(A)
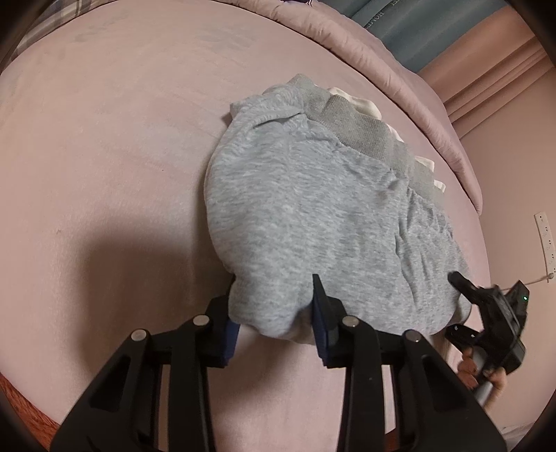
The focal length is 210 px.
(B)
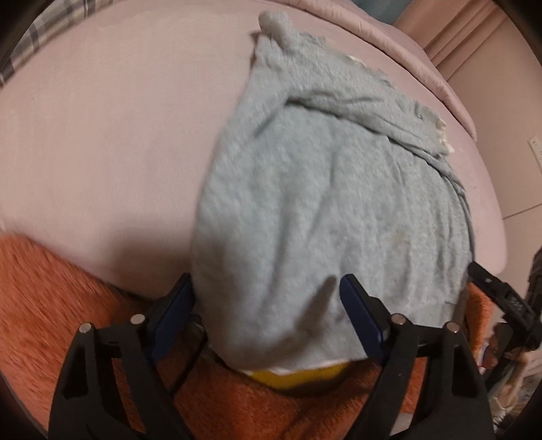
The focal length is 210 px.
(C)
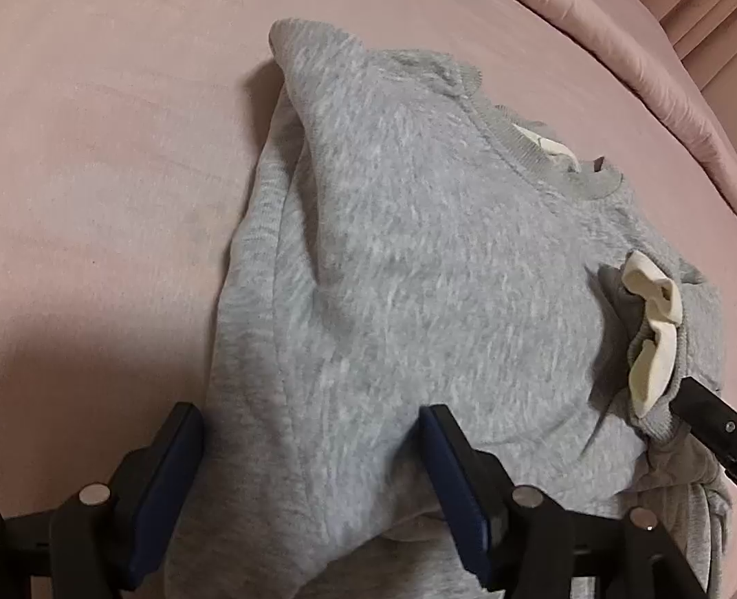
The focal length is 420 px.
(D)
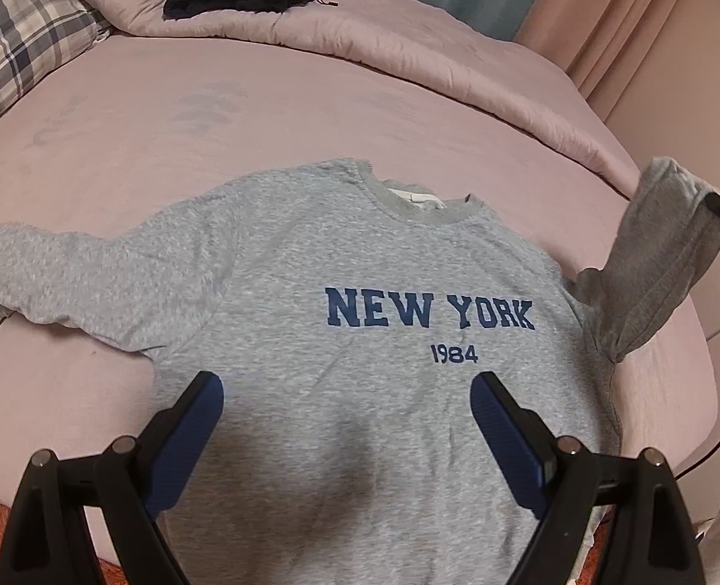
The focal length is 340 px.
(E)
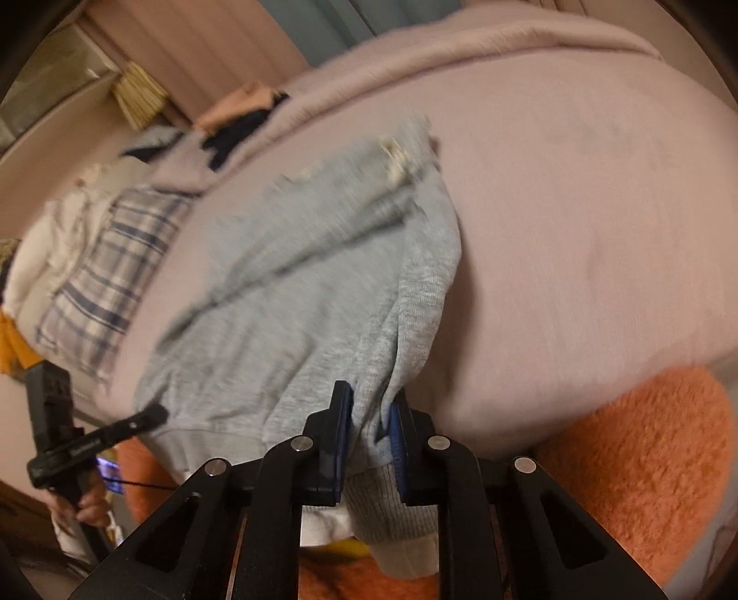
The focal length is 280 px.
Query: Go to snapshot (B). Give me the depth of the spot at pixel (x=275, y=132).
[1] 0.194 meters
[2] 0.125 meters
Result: 2
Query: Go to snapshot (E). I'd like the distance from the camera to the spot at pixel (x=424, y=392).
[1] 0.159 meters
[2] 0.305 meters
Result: 1
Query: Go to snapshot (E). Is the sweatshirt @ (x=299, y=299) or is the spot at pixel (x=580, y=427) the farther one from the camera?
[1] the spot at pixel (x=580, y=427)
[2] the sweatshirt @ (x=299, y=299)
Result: 2
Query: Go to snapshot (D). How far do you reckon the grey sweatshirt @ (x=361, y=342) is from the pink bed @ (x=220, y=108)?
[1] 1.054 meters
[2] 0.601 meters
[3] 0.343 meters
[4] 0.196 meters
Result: 3
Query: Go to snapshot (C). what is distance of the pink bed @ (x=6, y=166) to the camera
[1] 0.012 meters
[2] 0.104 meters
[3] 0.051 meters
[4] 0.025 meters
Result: 2
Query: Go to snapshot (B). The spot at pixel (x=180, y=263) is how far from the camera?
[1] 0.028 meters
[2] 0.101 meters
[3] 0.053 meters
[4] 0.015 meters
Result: 2
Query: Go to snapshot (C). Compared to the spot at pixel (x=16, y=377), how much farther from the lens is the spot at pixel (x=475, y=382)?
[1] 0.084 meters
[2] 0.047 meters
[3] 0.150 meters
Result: 2
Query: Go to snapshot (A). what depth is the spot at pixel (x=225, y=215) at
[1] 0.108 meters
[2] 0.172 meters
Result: 1
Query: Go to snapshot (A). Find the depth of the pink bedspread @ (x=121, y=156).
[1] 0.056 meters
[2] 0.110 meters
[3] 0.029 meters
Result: 2
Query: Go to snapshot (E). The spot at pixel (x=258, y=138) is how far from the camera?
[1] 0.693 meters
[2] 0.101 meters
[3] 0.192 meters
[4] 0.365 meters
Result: 1
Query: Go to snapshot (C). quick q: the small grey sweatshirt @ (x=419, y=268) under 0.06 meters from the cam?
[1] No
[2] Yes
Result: 1
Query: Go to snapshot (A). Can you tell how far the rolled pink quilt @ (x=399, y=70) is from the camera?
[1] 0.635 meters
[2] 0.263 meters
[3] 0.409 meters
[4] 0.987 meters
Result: 1
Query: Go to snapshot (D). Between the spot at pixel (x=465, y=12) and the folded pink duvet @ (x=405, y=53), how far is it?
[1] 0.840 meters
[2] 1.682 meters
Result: 1
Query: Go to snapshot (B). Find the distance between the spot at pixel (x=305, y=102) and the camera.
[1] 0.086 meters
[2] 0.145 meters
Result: 2
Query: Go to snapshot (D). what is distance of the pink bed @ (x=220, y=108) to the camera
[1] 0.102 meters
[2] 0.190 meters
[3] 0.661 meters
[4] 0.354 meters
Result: 4
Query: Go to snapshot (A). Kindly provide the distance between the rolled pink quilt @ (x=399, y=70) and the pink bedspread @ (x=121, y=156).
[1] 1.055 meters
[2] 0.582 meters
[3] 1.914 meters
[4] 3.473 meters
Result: 1
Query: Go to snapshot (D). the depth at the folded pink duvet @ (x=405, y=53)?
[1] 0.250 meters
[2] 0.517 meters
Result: 2
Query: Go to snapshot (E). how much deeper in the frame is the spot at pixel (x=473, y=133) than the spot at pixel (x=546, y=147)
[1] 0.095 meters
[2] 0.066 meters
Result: 2
